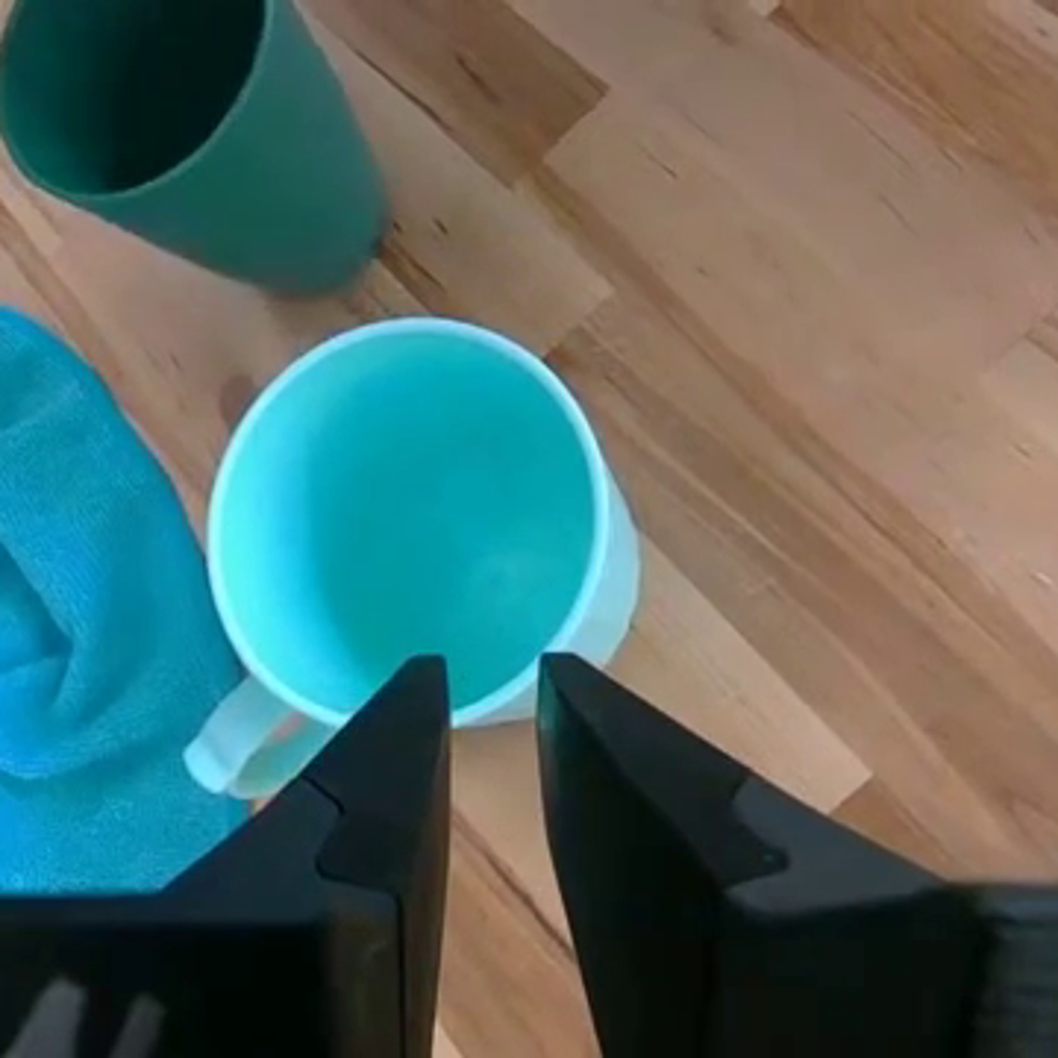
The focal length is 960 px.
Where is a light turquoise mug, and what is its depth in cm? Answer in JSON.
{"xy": [424, 530], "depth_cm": 27.9}
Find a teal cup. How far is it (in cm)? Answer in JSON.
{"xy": [174, 119], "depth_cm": 27.6}
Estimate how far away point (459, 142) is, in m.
0.31
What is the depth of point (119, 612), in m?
0.30
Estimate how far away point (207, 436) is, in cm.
32.3
